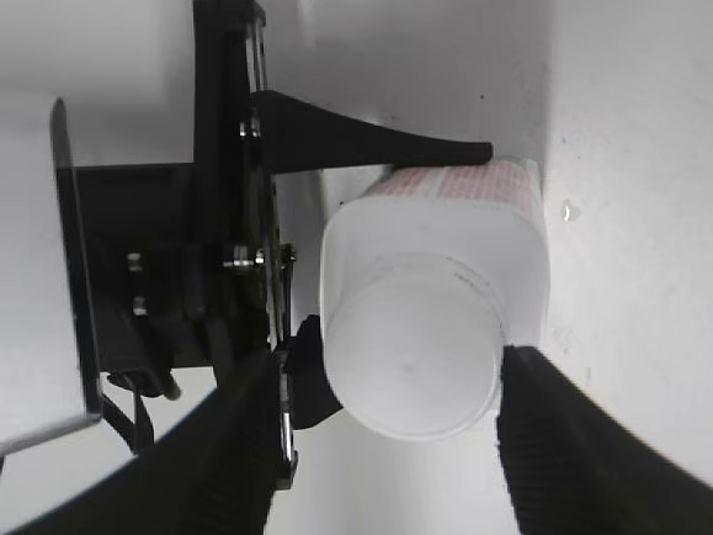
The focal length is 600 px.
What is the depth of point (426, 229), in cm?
14.0
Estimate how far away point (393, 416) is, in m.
0.132
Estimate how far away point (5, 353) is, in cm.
11.1
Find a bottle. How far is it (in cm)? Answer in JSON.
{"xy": [436, 266], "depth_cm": 12.7}
